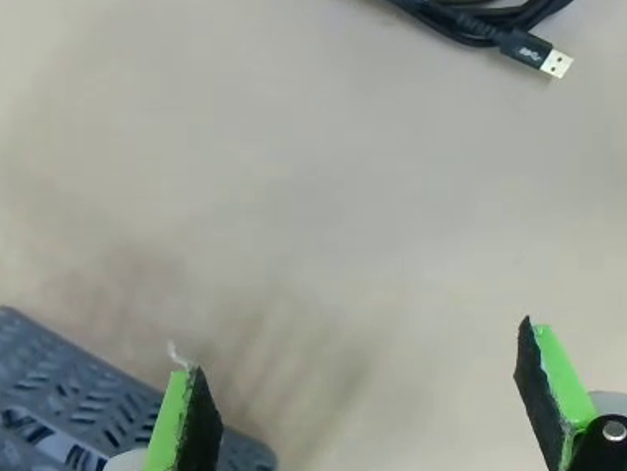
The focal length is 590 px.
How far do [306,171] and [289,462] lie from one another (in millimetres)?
172

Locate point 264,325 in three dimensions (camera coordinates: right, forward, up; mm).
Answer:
(-26, 311, -47)

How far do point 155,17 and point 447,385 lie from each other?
24.6 cm

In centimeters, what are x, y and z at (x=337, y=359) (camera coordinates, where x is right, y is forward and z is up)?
(1.2, 31.3, -6.7)

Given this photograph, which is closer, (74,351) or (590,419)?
(590,419)

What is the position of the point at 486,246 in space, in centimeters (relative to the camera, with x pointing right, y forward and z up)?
(8.7, 29.1, -0.6)

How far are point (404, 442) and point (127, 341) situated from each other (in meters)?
0.167

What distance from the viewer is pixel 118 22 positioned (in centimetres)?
27.3

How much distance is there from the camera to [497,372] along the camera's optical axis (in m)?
0.310

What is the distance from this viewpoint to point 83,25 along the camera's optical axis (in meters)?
0.274

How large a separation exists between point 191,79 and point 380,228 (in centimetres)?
11.9

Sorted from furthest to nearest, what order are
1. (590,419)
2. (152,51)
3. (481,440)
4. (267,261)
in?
1. (481,440)
2. (267,261)
3. (152,51)
4. (590,419)

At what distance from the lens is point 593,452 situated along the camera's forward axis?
89 mm

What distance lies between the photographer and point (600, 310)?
296 mm

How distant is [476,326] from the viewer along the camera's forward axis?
30.3cm

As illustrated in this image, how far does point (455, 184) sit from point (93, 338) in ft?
0.710

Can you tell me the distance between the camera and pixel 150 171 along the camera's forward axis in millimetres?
292

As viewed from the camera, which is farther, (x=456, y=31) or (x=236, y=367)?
(x=236, y=367)

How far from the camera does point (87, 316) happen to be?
318 mm

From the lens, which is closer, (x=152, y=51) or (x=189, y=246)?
(x=152, y=51)

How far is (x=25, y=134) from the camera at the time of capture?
29.2cm

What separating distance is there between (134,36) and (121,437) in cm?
19.5

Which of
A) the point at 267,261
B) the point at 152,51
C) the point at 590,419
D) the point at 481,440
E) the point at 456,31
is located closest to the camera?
the point at 590,419
